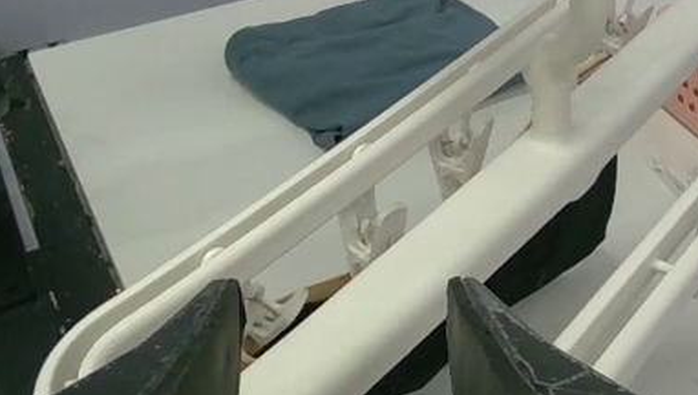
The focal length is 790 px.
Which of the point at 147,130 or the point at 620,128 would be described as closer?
the point at 620,128

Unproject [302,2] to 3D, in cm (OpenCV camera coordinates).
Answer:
(-5.0, -21.2, 86.1)

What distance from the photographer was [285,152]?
2.215 ft

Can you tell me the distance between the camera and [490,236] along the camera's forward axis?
0.24 metres

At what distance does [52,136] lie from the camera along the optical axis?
69.3 cm

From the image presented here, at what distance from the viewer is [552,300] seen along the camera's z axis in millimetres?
555

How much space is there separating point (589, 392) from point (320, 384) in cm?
12.2

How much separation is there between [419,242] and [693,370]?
35.8 centimetres

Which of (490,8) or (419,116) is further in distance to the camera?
(490,8)

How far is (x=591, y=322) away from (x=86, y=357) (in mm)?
138

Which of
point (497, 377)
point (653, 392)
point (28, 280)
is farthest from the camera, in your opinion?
point (28, 280)

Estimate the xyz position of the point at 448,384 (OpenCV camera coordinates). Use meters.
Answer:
(0.064, 0.119, 0.503)

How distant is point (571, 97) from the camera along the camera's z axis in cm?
25.7

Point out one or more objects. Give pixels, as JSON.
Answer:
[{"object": "hanger", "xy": [494, 196]}]

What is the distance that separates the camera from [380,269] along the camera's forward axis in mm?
232

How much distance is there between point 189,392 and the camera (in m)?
0.10

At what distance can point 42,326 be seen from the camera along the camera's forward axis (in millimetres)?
535

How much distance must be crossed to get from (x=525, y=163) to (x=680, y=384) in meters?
0.32
